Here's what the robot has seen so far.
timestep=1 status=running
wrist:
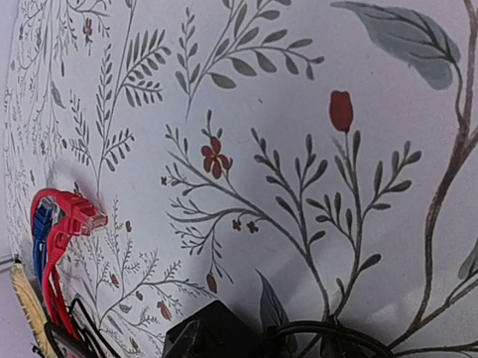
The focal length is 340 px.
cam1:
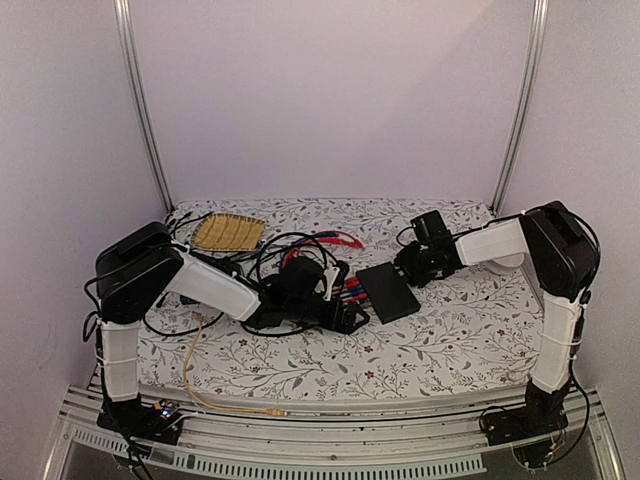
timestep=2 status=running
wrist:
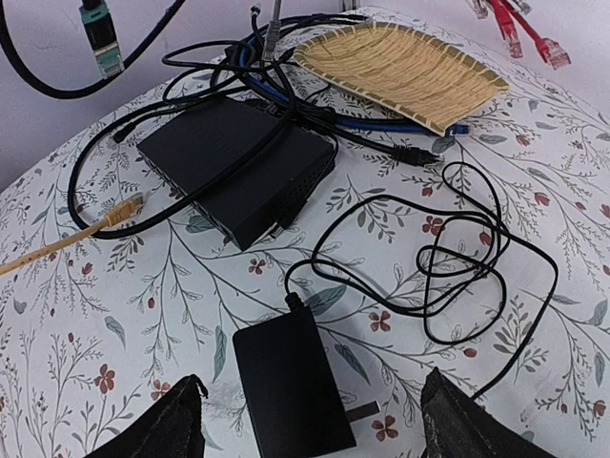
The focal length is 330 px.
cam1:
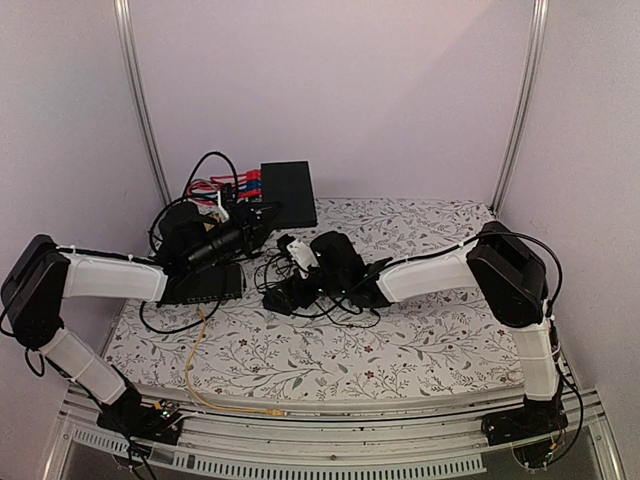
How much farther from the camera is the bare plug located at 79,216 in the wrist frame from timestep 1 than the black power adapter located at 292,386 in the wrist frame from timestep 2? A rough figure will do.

4 cm

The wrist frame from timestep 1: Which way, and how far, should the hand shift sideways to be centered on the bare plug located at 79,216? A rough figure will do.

Left: 10 cm

